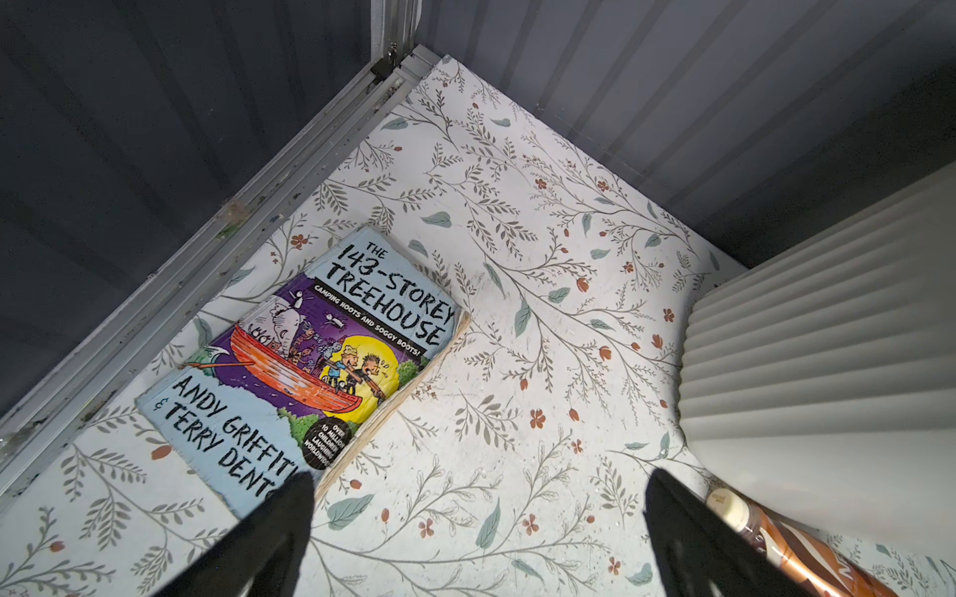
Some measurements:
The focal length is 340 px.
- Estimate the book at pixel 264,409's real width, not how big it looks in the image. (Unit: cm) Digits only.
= 12.7
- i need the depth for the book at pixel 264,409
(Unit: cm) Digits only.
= 22.9
